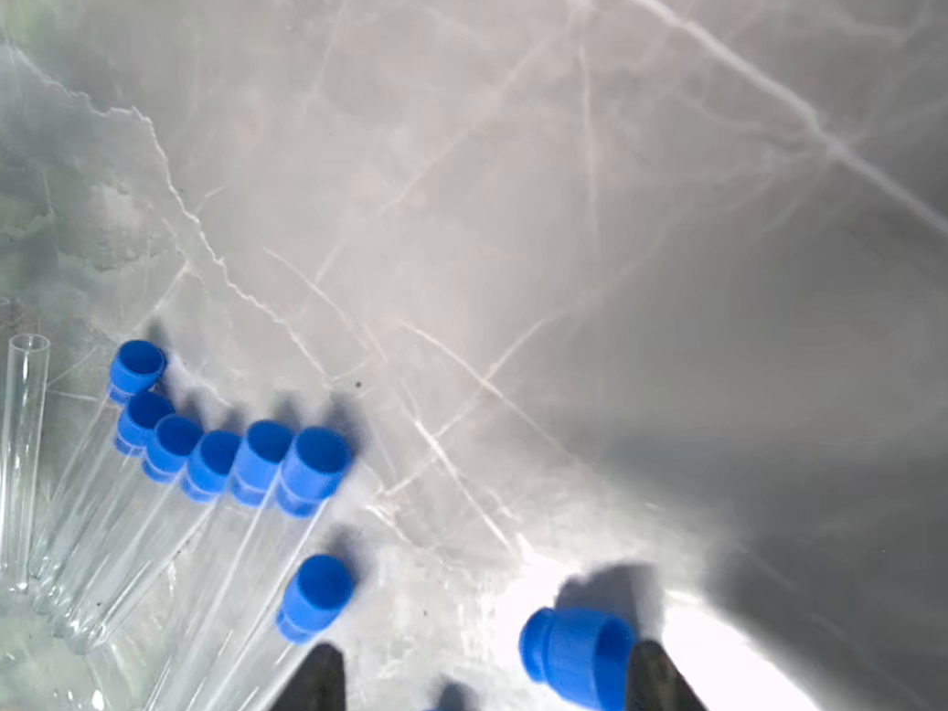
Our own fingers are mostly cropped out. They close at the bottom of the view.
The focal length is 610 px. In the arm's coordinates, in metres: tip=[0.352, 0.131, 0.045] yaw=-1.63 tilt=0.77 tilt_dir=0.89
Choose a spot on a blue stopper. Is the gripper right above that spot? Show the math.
Blue stopper: pixel (576, 647)
Going straight down, the gripper lands at: (554, 613)
Error right in the image ≈ 0.006 m
Error up in the image ≈ -0.003 m
Image right, in the arm's axes = (cos(yaw), sin(yaw)) = (cos(-1.63), sin(-1.63)) = (-0.059, -0.998)
Image up, in the arm's axes = (-sin(yaw), cos(yaw)) = (0.998, -0.059)
Move = error right × image right + error up × image up = 0.006 × (-0.059, -0.998) + (-0.003) × (0.998, -0.059) = (-0.003, -0.006) m
New position = tip + move = (0.352, 0.131) + (-0.003, -0.006) = (0.349, 0.125) m
Distance to move = √((-0.003)² + (-0.006)²) = 0.007 m
Lined up (within 0.02 m)? 0.007 < 0.02, so yes
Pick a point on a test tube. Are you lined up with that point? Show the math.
Test tube: pixel (27, 350)
Going straight down, the gripper lands at: (554, 613)
Error right in the image ≈ -0.299 m
Error up in the image ≈ 0.028 m
Image right, in the arm's axes = (cos(yaw), sin(yaw)) = (cos(-1.63), sin(-1.63)) = (-0.059, -0.998)
Image up, in the arm's axes = (-sin(yaw), cos(yaw)) = (0.998, -0.059)
Move = error right × image right + error up × image up = -0.299 × (-0.059, -0.998) + 0.028 × (0.998, -0.059) = (0.046, 0.297) m
New position = tip + move = (0.352, 0.131) + (0.046, 0.297) = (0.398, 0.428) m
Distance to move = √(0.046² + 0.297²) = 0.301 m
Lined up (within 0.02 m)? 0.301 ≥ 0.02, so no
